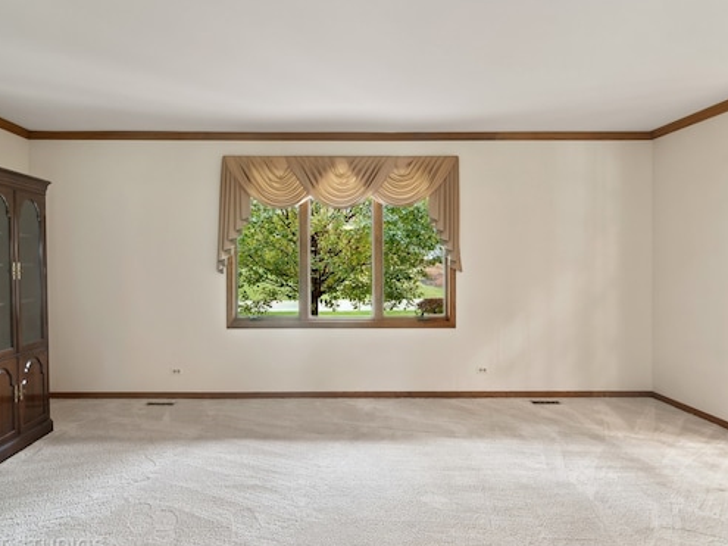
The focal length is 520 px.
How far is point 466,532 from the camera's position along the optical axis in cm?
282

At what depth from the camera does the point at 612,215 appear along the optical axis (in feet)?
18.3

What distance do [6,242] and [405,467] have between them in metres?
3.49

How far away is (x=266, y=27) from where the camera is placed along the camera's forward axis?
9.78ft

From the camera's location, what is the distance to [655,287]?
18.3 feet

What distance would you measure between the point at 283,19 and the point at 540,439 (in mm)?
3630

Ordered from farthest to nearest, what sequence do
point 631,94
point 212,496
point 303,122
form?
point 303,122, point 631,94, point 212,496

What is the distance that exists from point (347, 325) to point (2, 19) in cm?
384

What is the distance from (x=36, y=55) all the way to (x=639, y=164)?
555cm

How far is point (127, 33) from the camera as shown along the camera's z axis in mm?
3060

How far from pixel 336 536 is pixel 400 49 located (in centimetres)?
288

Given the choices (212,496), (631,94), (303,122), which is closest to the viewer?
(212,496)

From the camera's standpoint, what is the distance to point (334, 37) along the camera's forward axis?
312cm

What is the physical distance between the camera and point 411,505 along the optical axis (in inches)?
123

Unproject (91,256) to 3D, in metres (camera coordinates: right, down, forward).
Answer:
(-2.88, -0.17, 5.52)

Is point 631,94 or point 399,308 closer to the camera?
point 631,94

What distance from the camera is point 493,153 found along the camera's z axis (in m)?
5.57

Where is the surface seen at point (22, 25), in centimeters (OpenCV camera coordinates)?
(-196, -142, 298)

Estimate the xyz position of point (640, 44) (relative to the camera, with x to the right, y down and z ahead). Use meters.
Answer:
(1.74, -1.43, 3.24)

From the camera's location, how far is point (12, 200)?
4081mm

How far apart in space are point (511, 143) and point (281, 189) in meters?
2.50

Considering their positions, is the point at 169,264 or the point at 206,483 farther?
the point at 169,264
